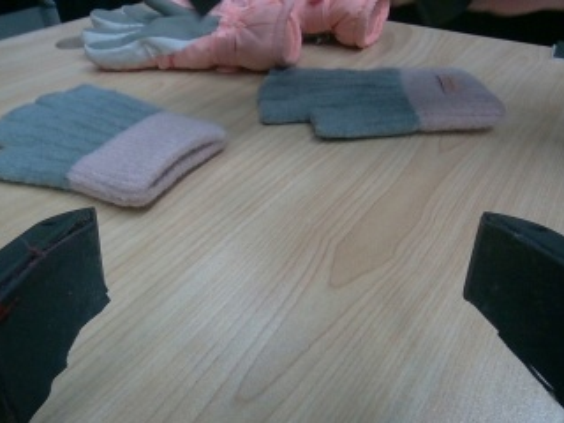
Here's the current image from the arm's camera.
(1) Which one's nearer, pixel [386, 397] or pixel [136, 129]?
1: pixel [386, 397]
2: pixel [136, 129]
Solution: 1
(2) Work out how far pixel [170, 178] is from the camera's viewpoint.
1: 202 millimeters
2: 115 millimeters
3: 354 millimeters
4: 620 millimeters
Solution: 1
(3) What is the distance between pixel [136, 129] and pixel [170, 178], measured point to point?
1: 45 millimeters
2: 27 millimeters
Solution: 1
